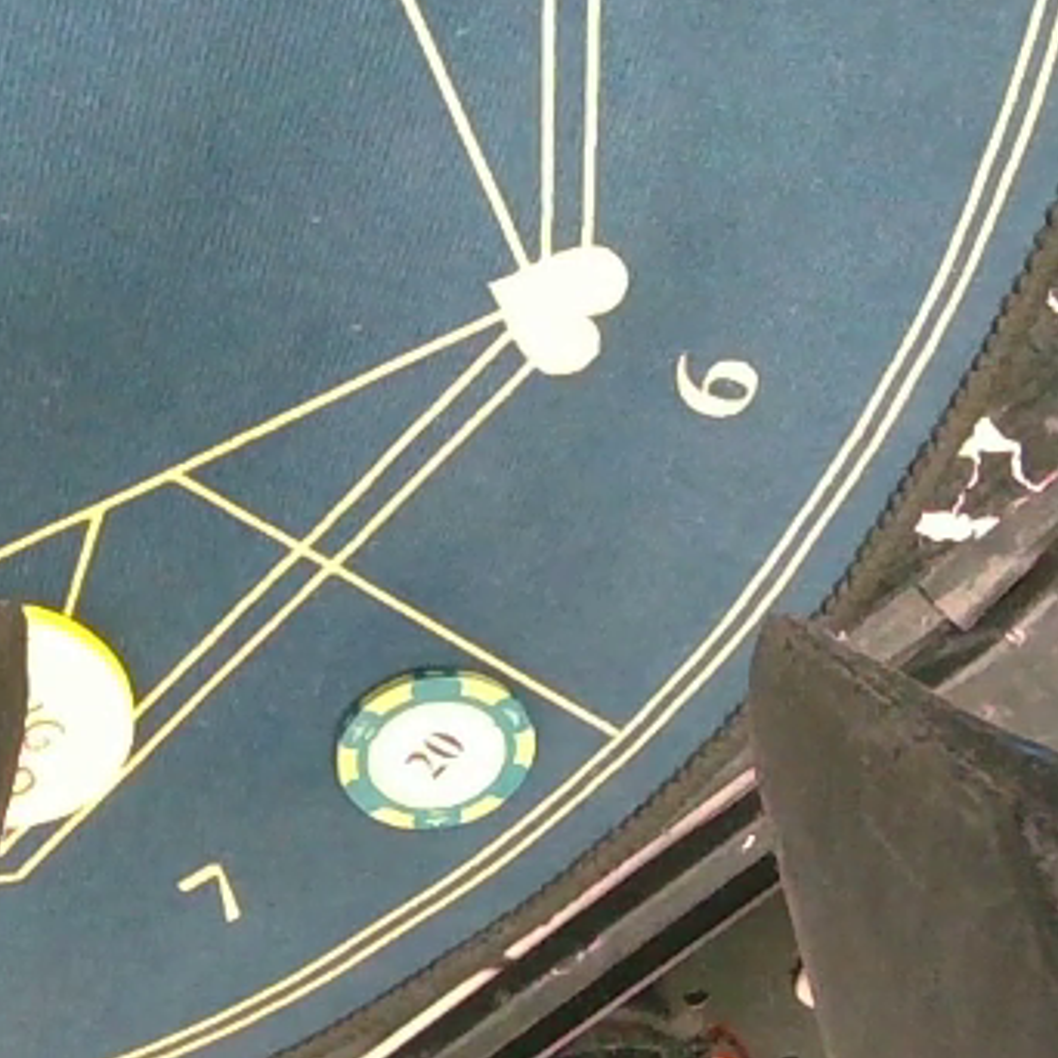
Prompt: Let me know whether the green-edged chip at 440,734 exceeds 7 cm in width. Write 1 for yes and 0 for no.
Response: 0

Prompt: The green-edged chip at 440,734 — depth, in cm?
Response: 26.9

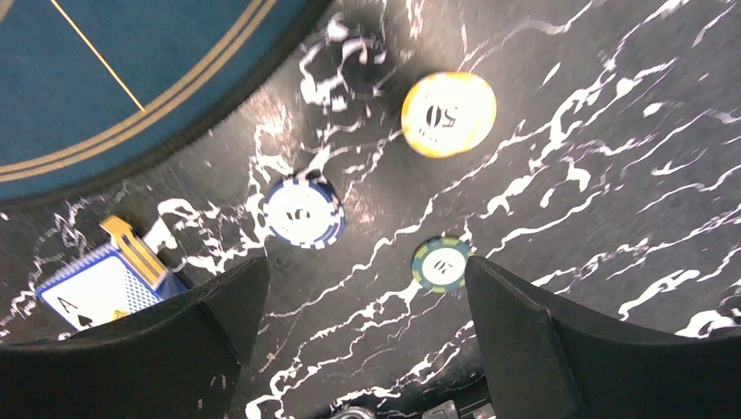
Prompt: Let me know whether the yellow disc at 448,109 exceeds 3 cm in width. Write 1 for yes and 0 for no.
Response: 1

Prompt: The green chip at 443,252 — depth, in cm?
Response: 23.1

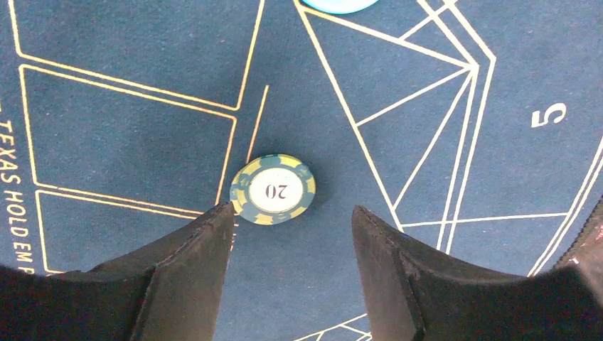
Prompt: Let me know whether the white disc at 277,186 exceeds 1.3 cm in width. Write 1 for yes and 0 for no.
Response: 1

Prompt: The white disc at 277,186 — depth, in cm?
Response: 15.8

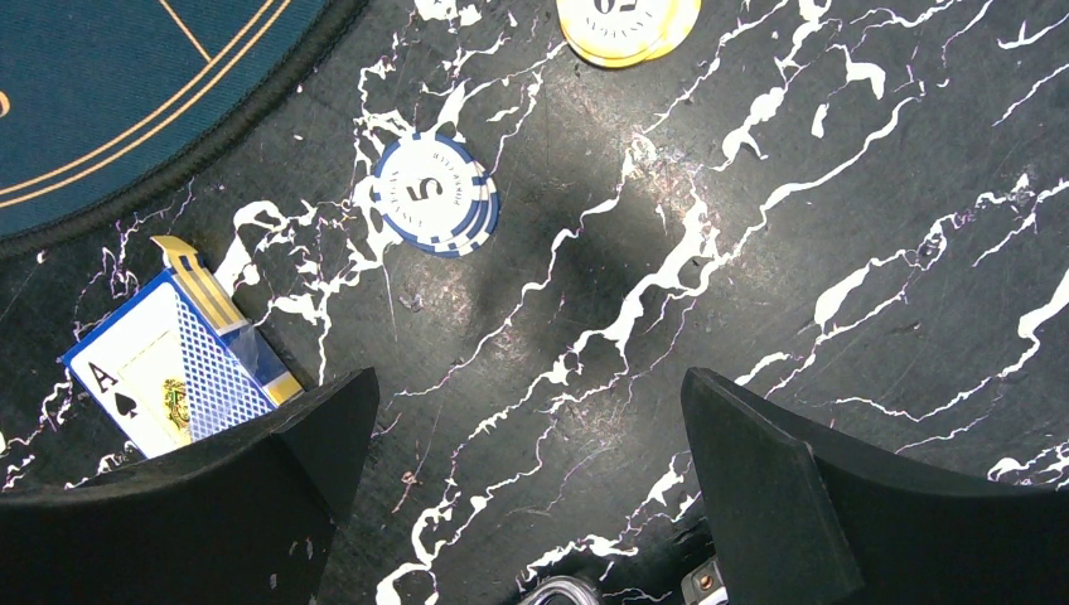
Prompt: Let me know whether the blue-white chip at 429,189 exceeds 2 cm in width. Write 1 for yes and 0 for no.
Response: 1

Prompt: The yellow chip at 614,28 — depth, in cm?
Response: 18.3

